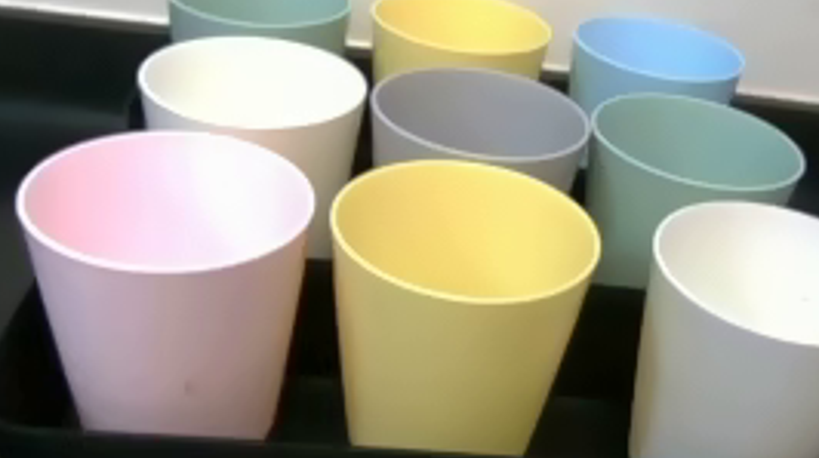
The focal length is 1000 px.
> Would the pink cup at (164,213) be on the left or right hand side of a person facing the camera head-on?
right
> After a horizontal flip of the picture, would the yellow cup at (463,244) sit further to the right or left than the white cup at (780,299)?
right
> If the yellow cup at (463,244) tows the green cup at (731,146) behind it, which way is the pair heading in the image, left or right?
left
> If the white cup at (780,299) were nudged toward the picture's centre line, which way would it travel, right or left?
left
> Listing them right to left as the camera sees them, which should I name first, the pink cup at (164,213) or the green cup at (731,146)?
the green cup
